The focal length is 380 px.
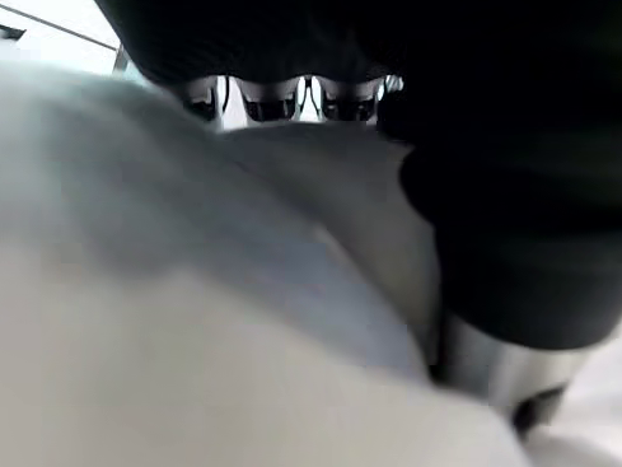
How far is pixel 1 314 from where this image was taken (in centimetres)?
5.9

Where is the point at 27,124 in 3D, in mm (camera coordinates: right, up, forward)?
(-61, 23, 80)

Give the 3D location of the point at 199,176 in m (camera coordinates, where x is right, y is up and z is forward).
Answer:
(-0.026, 0.013, 0.089)

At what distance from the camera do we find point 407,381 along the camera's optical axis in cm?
7.8

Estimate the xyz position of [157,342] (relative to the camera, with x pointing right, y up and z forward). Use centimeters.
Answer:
(-2.6, -1.9, 6.4)

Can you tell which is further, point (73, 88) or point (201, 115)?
point (201, 115)

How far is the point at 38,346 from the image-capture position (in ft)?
0.192

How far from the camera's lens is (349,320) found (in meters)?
0.079

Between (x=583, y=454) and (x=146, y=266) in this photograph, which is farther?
(x=583, y=454)

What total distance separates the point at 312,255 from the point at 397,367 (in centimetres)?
2.9

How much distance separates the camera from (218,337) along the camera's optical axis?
6.8 cm

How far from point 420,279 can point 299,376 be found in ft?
0.110

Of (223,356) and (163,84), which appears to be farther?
(163,84)

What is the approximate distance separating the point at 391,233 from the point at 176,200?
0.047 metres

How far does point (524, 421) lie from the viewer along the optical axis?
88 mm

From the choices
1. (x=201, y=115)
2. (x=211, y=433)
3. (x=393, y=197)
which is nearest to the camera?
(x=211, y=433)

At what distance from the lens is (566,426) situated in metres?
0.100

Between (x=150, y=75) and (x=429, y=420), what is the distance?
0.322ft

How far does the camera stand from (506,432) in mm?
81

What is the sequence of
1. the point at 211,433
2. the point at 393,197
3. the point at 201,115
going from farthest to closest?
the point at 201,115, the point at 393,197, the point at 211,433

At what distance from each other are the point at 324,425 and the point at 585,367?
0.095 meters

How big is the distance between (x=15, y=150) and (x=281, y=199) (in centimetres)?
5.6

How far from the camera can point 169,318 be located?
6.7 centimetres
